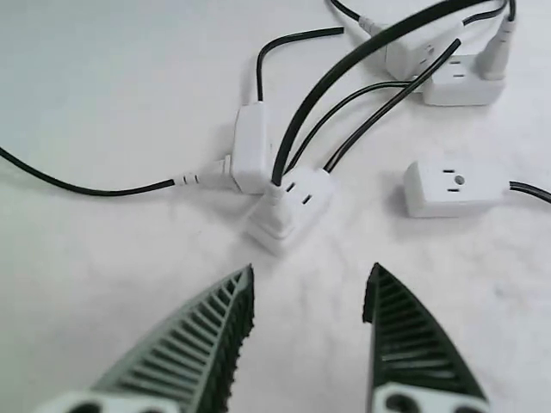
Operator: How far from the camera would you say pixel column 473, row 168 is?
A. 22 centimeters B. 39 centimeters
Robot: A. 22 centimeters
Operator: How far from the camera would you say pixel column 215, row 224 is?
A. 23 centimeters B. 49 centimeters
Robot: A. 23 centimeters
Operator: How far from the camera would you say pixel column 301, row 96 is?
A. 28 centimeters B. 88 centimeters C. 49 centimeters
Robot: A. 28 centimeters
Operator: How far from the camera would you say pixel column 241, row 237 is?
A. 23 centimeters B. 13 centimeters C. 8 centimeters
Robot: A. 23 centimeters
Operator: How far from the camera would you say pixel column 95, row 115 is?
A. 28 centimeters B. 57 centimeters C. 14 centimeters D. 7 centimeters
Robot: A. 28 centimeters
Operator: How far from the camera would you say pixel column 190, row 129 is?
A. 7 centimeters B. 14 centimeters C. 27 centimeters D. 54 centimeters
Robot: C. 27 centimeters
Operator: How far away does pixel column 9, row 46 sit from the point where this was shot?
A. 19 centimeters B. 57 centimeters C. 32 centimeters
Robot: C. 32 centimeters
